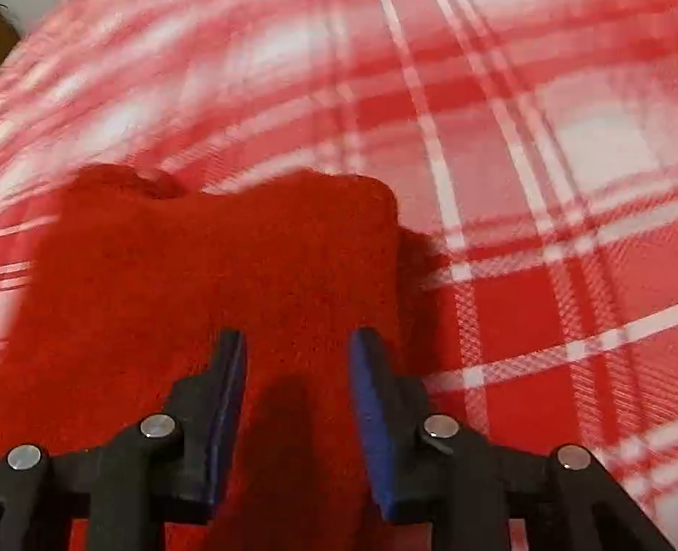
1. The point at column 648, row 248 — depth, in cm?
14.4 centimetres
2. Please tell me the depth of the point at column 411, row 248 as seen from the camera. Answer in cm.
18.1 centimetres
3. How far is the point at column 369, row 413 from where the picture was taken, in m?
0.097 metres
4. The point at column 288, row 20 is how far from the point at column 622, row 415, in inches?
13.3 inches
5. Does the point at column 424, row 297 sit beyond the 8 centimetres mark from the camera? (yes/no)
Yes
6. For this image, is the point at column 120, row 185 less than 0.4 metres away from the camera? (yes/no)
Yes
